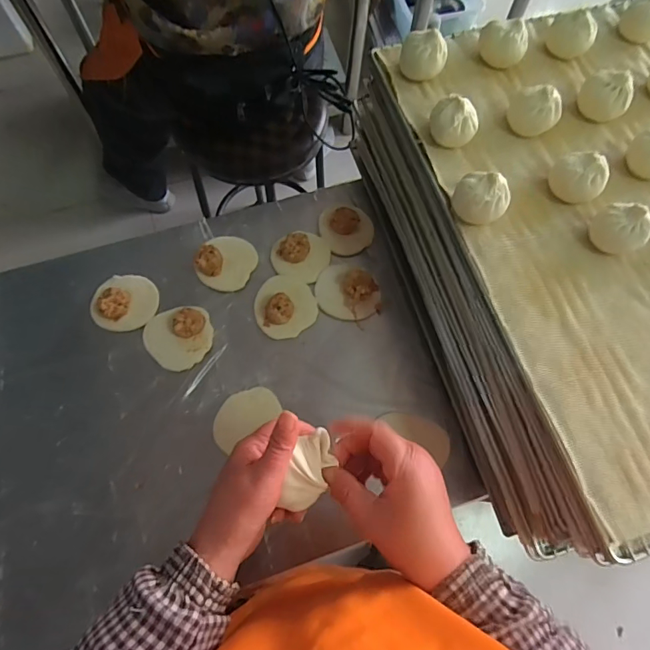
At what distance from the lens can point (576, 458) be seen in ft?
1.245

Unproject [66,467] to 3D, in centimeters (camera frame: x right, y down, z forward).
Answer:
(-31.8, 17.6, 54.8)

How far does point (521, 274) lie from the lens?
44.5 centimetres

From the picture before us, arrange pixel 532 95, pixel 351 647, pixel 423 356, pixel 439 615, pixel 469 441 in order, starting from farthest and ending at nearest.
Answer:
pixel 423 356 → pixel 469 441 → pixel 532 95 → pixel 439 615 → pixel 351 647

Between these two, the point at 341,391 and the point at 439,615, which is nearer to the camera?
the point at 439,615

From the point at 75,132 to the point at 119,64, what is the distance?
0.718 metres

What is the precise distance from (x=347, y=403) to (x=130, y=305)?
32.5cm

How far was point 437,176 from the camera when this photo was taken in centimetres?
48.1

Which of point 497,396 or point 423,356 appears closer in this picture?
point 497,396

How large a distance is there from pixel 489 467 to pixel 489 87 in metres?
0.450

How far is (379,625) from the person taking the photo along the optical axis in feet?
0.866

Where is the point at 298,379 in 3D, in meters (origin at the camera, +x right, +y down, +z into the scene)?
(-0.035, 0.073, 0.594)

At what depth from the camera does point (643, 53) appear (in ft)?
1.880

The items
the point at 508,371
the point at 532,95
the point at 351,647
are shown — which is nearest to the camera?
the point at 351,647

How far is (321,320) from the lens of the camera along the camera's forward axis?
622 millimetres

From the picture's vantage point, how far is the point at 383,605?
0.932ft

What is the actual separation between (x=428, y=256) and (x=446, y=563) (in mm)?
353

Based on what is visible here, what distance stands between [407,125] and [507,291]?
22.7 centimetres

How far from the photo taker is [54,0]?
5.045 ft

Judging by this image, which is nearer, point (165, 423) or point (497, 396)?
point (497, 396)

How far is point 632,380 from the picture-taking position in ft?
1.342

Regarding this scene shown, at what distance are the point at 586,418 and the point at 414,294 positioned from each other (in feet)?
0.902

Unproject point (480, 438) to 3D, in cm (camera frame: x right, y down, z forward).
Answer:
(18.0, 13.2, 51.7)
